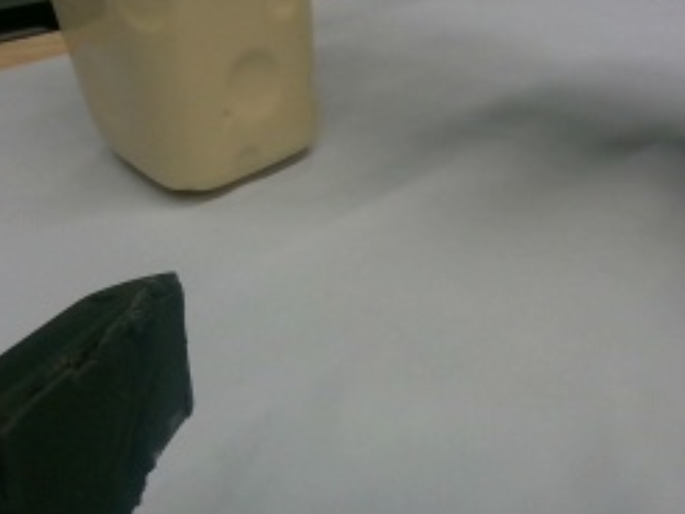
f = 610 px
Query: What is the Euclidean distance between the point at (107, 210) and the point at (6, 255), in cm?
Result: Looks like 4.1 centimetres.
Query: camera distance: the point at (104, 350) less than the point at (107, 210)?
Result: Yes
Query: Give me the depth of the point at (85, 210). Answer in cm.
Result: Its depth is about 27.7 centimetres.
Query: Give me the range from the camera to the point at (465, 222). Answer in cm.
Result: Depth: 26.3 centimetres.
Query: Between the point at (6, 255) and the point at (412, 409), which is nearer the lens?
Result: The closer one is the point at (412, 409).
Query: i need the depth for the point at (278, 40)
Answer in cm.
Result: It's 25.7 centimetres away.
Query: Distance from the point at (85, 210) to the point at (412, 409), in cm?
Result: My estimate is 17.1 centimetres.
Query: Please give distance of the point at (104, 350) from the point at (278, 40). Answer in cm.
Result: roughly 21.0 centimetres
